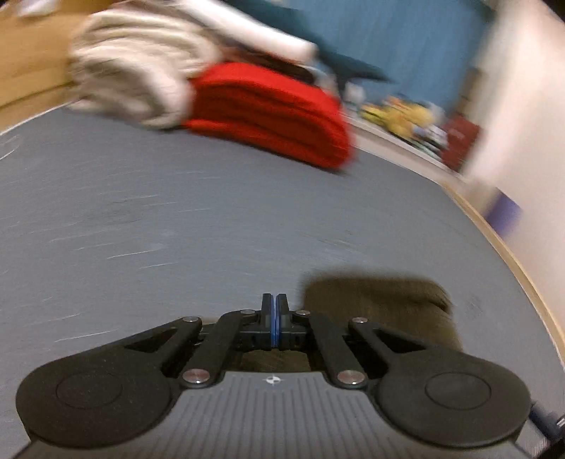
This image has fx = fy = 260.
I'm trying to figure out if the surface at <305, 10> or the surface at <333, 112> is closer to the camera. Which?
surface at <333, 112>
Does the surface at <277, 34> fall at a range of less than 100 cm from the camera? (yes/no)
Yes.
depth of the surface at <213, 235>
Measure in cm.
42.5
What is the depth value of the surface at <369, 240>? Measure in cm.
57.8
